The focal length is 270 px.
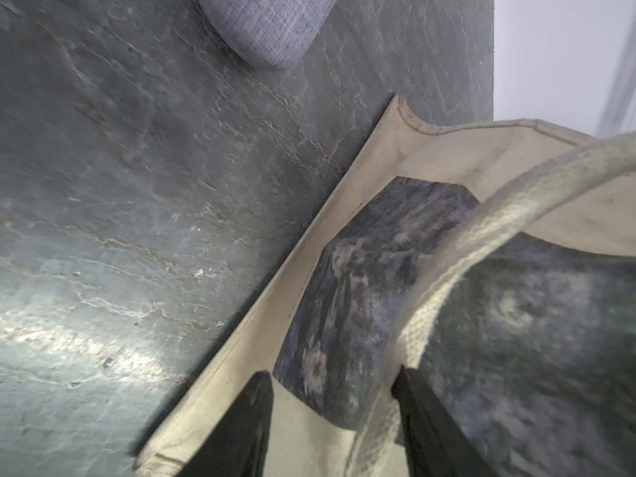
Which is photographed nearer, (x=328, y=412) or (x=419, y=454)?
(x=419, y=454)

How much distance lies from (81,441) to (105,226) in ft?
0.39

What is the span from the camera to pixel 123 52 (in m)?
0.13

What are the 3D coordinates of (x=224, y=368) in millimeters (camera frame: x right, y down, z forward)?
(-69, 90, 204)

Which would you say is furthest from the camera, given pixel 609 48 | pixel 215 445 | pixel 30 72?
pixel 609 48

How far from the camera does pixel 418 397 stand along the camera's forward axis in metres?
0.08

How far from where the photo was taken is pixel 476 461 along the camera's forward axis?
5.9cm

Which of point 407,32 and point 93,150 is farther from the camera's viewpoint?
point 407,32

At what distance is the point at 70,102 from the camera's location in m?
0.12

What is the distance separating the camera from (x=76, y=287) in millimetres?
139

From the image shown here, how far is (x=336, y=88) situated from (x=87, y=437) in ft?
0.89

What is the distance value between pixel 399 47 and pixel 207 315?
11.17 inches

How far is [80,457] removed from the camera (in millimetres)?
163

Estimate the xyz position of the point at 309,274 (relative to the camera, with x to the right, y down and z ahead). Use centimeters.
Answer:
(-0.6, 2.6, 21.0)

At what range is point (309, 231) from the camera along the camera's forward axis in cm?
23.2

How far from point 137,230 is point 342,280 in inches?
4.61

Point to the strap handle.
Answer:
[481, 231]

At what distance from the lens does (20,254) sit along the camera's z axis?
0.403 ft
